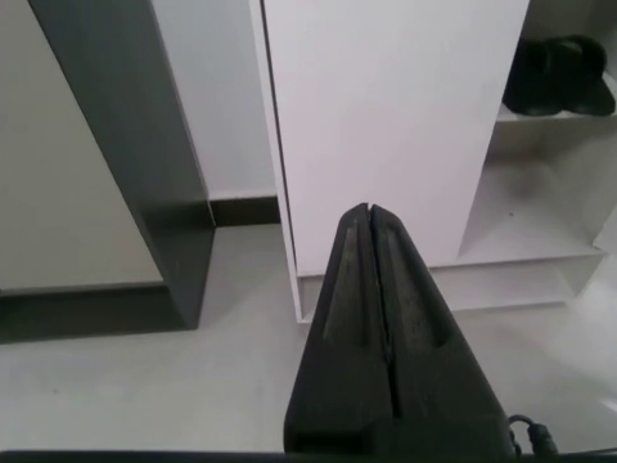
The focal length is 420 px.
### Estimate the distance between the camera and the floor at (181, 373). No need to be exact.
~625 mm

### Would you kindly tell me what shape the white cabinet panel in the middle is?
It is a flat, roughly rectangular panel.

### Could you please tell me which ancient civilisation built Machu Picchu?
Machu Picchu was built by the Inca civilisation.

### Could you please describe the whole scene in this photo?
The view looks past a black gripper toward a pale floor and some furniture. A white cabinet with open shelving stands ahead, with dark items on one shelf, and a grey and beige piece of furniture is on the left. A black cable end can be seen near the bottom right.

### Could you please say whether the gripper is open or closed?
The gripper looks closed, with its two fingers together at the tips.

### Nearer to camera: the point at (124, 153), or the point at (175, 322)?
the point at (124, 153)

### From where the camera is, is the point at (256, 169) the more distant one compared to the point at (176, 269)? (Y/N)
Y

